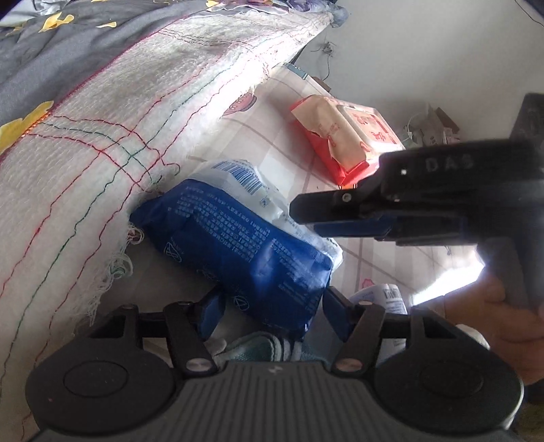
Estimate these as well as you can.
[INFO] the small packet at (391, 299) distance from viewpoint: 172 mm
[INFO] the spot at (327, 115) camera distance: 268 mm
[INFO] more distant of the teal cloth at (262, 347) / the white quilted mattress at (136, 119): The teal cloth
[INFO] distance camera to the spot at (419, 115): 1460 mm
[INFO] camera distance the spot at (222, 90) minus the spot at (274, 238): 50 mm
